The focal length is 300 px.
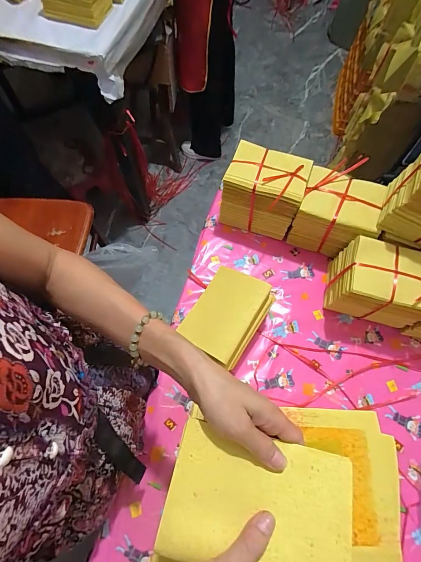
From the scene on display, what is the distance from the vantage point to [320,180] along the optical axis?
24.16 inches

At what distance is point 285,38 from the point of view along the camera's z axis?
2.087 meters

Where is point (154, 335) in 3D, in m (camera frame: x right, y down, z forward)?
(-0.057, 0.056, 0.308)

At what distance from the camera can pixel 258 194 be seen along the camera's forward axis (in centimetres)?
61.2

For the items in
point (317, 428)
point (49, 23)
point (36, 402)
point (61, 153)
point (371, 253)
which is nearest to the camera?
point (36, 402)

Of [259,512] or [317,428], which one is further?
[317,428]

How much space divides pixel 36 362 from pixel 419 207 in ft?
1.905

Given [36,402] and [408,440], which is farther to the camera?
[408,440]

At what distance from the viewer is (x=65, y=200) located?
3.688 ft

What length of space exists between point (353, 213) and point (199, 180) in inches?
49.03

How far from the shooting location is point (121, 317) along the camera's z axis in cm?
32.4

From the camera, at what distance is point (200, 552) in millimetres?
252

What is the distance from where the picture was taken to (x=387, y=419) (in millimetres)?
580

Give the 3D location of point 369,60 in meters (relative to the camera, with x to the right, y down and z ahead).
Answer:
(0.754, -1.042, 1.439)

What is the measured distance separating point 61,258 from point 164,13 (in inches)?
58.23

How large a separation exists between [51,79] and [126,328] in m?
1.579

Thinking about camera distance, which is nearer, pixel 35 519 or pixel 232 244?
pixel 35 519

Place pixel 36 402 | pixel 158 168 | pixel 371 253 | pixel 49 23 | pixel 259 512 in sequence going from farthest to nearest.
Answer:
pixel 158 168 > pixel 49 23 > pixel 371 253 > pixel 259 512 > pixel 36 402

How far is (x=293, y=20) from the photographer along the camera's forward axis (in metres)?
2.158

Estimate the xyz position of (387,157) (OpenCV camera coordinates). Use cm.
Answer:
(77.4, -53.7, 132.2)

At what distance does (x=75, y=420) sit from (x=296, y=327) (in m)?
0.476

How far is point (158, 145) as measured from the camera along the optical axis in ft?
5.496

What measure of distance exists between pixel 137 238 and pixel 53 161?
1.799 feet
